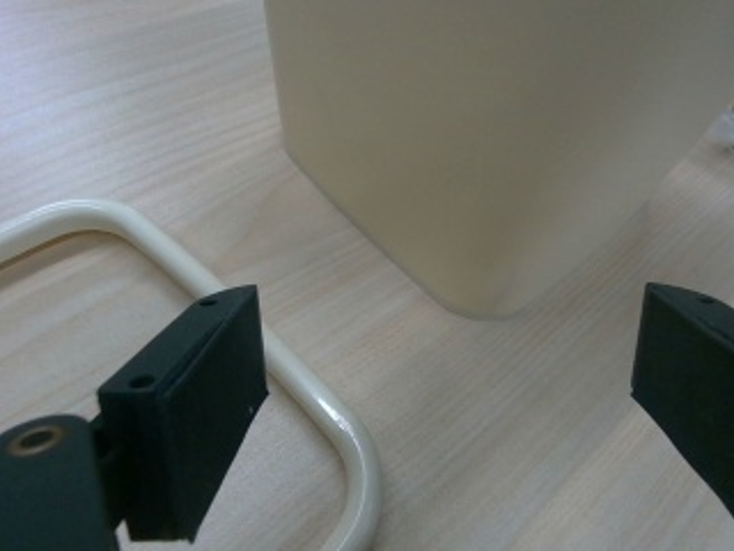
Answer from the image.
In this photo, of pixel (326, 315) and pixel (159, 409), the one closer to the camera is pixel (159, 409).
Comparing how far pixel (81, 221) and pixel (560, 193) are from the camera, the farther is pixel (81, 221).
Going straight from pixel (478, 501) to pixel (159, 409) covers 118 millimetres.
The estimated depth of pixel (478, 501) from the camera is 151 millimetres.
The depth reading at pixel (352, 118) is 172 millimetres.
